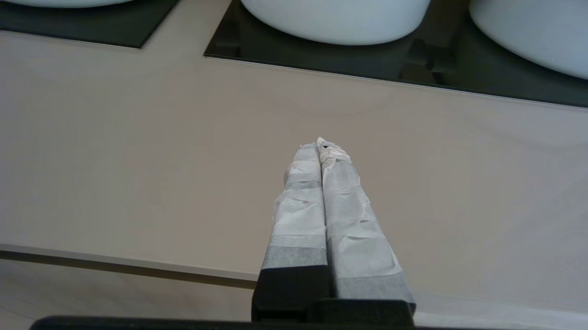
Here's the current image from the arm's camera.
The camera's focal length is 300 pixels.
Please report the distance between the lens and the counter at pixel (138, 161). (Unit: centimeters) Just the number.
28.6
Please report the distance between the lens and pixel (237, 66). (Unit: centimeters) Just the number.
37.5
Please report the distance between the lens and pixel (444, 256). (Unit: centimeters) Just the number.
25.1
